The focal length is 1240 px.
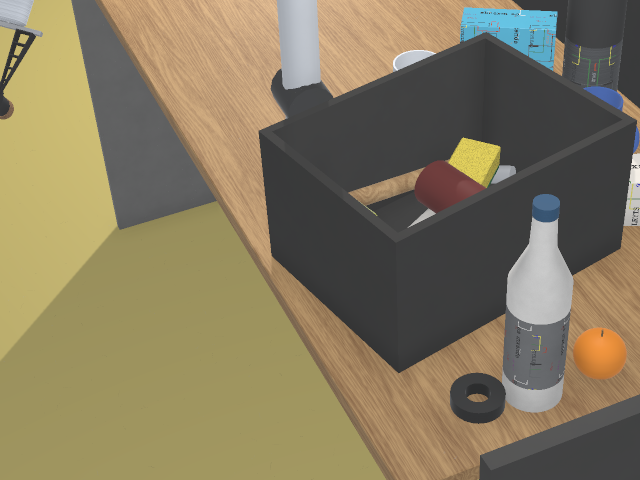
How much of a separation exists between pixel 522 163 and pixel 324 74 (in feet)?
1.52

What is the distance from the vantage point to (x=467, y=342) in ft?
5.36

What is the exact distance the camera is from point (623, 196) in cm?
169.7

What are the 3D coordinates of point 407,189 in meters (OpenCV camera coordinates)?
(0.124, -0.071, 1.746)

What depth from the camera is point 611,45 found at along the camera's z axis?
1.89 m

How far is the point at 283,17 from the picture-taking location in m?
1.77

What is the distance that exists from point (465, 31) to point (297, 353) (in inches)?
41.41

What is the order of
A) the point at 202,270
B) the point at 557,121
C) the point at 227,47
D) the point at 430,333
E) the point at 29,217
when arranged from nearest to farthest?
the point at 430,333 → the point at 557,121 → the point at 227,47 → the point at 202,270 → the point at 29,217

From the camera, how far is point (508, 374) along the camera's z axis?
4.982 ft

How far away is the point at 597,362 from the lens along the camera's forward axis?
60.28 inches

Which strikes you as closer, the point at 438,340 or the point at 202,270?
the point at 438,340

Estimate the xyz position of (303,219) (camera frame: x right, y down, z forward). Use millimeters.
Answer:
(-22, -27, 1648)

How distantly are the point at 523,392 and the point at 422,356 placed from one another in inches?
6.04

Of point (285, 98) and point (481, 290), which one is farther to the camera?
point (285, 98)

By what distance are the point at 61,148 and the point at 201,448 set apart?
1.19 m

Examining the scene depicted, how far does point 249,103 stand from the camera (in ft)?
6.91

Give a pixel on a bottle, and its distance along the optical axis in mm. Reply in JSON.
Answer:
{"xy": [537, 315], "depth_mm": 1429}

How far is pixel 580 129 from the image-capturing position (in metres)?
1.71
